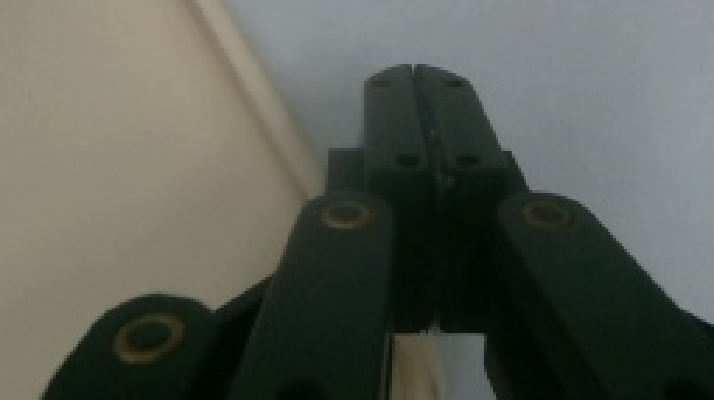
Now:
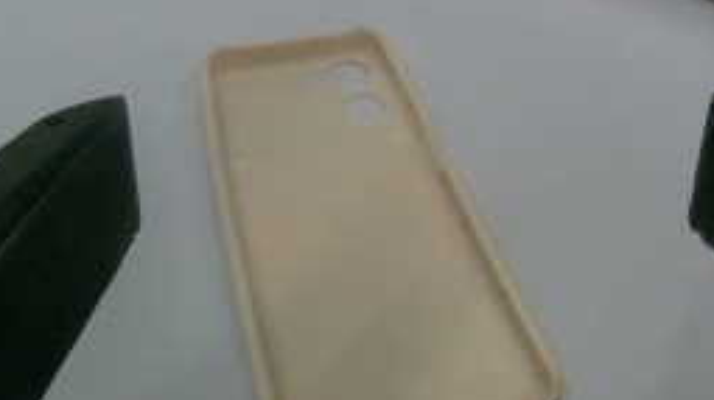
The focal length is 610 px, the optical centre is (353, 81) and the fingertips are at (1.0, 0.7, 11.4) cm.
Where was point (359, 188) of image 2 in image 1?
[8, 31]
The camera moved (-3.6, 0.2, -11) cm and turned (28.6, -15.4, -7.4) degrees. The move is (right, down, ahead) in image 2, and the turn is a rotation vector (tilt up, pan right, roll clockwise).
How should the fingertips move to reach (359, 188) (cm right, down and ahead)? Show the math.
In image 1: (8, 31)
Lens distortion: small
With the camera's turn undone = (8, 31) rotated by (-28.6, 15.4, 7.4) degrees = (176, 306)
Shift in x = 176 − 359 = -183 px
Pixels from centre = 176 − 353 = -177 px
Depth = (focal length × move right − pixels from centre × move ahead) ÷ shift = (610 × (-3.6) − (-177) × (-11)) ÷ (-183) = (-2196 − 1947) ÷ (-183) = -4143 ÷ (-183) = 22.6 cm
Right of the camera = (x − centre x) × depth ÷ focal length = (359 − 353) × 22.6 ÷ 610 = 0.2 cm
Down from the camera = (y − centre y) × depth ÷ focal length = (188 − 81) × 22.6 ÷ 610 = 4.0 cm
Offset = (right, down, depth) − fingertips = (0.2, 4.0, 22.6) − (1.0, 0.7, 11.4) = (-0.8, 3.3, 11.2) cm
Between the fingers? no
